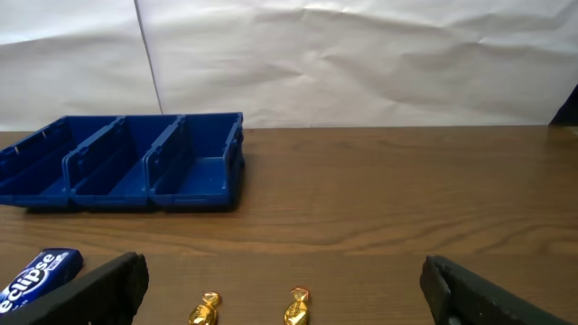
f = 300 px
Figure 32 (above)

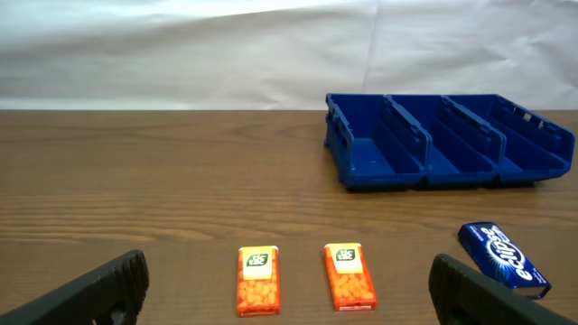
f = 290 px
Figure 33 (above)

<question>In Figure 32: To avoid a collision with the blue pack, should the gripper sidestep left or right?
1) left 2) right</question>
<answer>2</answer>
